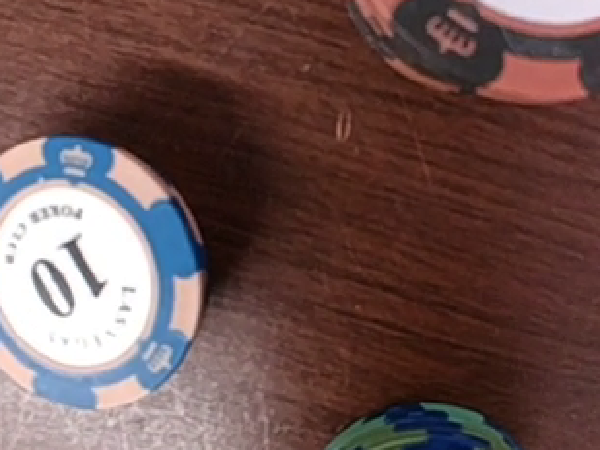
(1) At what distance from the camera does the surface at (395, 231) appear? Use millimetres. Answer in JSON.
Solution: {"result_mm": 101}
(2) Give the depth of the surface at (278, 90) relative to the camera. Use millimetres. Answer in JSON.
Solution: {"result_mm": 99}
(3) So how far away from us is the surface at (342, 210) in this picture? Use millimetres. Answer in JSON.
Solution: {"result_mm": 101}
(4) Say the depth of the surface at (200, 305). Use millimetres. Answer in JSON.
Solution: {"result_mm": 89}
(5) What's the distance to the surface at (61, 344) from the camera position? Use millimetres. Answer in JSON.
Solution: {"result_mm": 92}
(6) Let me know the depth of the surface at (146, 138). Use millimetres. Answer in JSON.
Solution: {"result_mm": 102}
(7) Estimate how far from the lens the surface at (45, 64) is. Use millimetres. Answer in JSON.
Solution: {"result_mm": 102}
